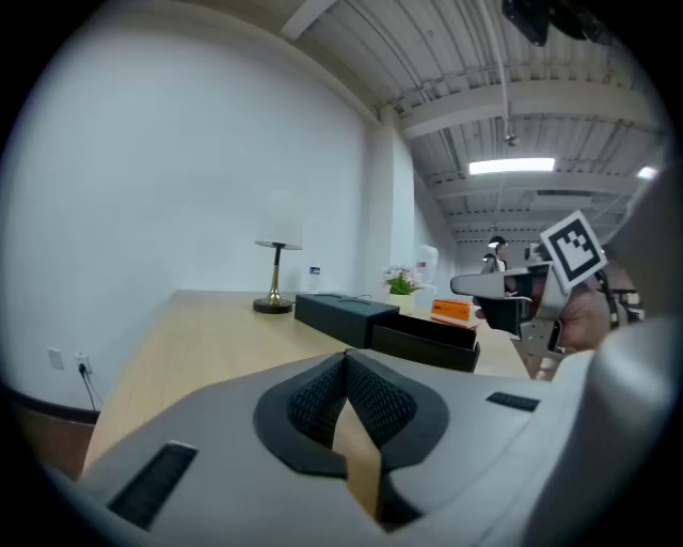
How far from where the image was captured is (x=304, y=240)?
96.3 centimetres

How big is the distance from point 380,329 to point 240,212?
2.644 ft

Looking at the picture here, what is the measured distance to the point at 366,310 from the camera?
314 millimetres

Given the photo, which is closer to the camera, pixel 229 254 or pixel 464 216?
pixel 229 254

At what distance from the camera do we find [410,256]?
4.941 feet

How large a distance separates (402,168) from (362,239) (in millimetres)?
882

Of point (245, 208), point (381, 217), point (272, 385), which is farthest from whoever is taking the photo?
point (381, 217)

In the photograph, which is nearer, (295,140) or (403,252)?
(295,140)

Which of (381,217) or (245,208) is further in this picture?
(381,217)

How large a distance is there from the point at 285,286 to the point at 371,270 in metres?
0.741

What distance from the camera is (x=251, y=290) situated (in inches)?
29.63

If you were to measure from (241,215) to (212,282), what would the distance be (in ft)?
1.146

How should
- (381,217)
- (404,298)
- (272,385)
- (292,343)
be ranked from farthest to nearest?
(381,217)
(404,298)
(292,343)
(272,385)

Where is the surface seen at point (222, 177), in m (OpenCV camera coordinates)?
(-0.570, -0.454, 0.595)

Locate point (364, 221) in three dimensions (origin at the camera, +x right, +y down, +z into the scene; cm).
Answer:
(19.0, -44.2, 133.6)

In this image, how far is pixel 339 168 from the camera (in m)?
1.104

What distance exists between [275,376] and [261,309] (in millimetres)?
420

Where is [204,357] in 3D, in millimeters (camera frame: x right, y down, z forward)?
(-195, 119, 171)

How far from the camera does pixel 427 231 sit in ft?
8.362

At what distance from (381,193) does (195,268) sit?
1.423 meters

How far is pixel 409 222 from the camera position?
1.468 metres

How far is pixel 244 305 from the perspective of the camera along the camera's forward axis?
494 millimetres

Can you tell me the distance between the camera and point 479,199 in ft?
9.153
